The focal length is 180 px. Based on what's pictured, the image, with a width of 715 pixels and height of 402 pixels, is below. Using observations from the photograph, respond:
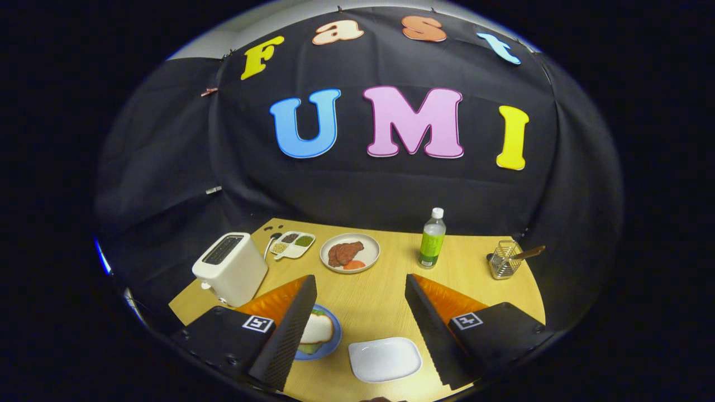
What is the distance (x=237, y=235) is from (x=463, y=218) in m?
0.83

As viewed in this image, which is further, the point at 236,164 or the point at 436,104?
the point at 236,164

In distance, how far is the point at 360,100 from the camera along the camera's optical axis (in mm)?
545

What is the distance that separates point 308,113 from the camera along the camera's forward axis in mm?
610

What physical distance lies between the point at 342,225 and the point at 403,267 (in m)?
0.39

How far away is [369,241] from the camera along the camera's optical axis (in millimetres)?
648

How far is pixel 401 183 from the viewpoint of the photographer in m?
0.67

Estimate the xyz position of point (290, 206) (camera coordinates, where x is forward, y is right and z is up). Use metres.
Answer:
(0.872, -0.359, 0.010)

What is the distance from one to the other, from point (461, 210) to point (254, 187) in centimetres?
102.2

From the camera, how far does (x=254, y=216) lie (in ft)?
3.24

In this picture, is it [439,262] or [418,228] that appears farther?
[418,228]

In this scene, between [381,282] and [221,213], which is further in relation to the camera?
[221,213]

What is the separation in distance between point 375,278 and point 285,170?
0.64 m

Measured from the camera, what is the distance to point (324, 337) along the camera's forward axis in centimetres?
29.2

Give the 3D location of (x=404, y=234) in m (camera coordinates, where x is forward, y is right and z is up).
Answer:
(0.697, 0.166, -0.118)

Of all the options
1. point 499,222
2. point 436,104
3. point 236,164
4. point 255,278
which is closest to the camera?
point 255,278

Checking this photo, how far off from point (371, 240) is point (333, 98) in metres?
0.62

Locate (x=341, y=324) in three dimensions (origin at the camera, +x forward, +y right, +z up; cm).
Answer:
(34.7, -5.0, -31.1)

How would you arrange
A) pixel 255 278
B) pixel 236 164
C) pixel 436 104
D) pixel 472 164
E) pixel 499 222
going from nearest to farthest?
pixel 255 278 < pixel 436 104 < pixel 472 164 < pixel 499 222 < pixel 236 164

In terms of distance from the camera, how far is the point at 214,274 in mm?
290

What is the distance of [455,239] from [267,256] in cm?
71.0

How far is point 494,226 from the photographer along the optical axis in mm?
662

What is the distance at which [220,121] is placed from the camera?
2.287 feet
